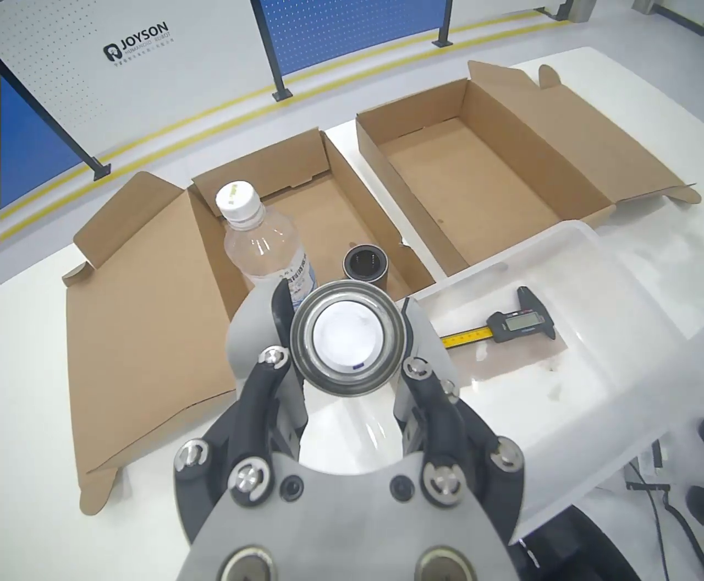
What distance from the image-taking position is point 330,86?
197.3cm

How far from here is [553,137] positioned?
1.177 ft

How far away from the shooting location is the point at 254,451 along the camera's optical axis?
6.7 cm

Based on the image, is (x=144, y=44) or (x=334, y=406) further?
(x=144, y=44)

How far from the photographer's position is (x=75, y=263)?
0.425 m

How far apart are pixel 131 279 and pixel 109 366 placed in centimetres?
11.9

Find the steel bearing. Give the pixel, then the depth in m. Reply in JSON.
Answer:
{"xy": [301, 337], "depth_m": 0.107}

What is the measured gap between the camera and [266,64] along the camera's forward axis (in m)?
1.839

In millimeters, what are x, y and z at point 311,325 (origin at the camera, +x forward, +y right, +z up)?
(108, -14, -10)

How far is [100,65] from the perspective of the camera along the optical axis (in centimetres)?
141.8

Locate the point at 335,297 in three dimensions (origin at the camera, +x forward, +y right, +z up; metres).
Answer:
(0.111, -0.005, 0.002)

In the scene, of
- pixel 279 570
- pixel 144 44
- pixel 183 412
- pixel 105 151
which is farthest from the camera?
pixel 105 151

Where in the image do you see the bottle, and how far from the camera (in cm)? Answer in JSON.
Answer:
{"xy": [265, 241], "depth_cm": 22.1}

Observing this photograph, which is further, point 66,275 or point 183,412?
point 66,275

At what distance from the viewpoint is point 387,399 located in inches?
11.81

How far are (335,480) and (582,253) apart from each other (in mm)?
338

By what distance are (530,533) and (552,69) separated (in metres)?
1.041

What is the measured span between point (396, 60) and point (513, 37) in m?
1.129

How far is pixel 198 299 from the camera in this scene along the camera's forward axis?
30.5 cm
